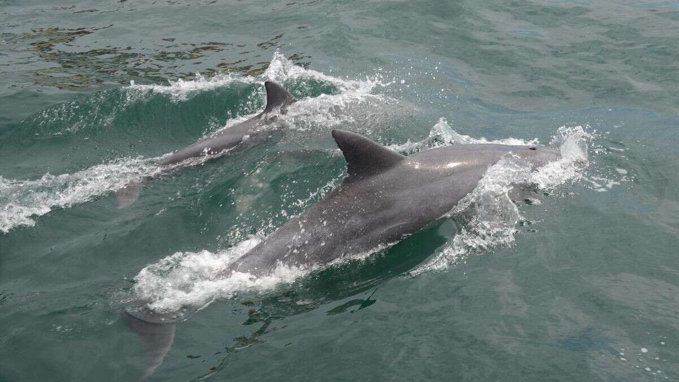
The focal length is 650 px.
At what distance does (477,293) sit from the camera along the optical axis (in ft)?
25.2

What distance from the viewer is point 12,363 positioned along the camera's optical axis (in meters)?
7.07

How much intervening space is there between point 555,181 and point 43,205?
27.3ft

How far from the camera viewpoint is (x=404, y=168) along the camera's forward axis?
29.3 ft

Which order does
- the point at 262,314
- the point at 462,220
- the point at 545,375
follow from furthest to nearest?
the point at 462,220 → the point at 262,314 → the point at 545,375

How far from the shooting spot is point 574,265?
8.25 meters

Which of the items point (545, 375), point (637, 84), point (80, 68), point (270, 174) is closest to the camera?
point (545, 375)

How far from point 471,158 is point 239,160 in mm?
4675

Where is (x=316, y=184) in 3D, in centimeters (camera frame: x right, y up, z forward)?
(-39, 10, 1088)

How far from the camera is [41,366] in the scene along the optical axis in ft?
23.1

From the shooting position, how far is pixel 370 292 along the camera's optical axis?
25.9 feet

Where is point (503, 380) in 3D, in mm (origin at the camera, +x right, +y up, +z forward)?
(1585, -1828, 6270)

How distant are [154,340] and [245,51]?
13.4m

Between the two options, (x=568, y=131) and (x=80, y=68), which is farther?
(x=80, y=68)

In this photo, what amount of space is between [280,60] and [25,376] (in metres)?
11.5

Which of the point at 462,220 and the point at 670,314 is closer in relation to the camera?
the point at 670,314

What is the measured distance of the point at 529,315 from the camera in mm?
7285

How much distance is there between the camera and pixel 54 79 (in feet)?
57.7

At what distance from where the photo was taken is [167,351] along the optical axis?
23.4ft

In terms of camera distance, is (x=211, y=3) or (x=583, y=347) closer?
(x=583, y=347)

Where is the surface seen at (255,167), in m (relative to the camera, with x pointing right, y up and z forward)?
(-1.51, 0.42, 11.72)

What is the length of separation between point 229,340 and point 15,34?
61.1 feet

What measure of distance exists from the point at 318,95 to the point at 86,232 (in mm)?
6691
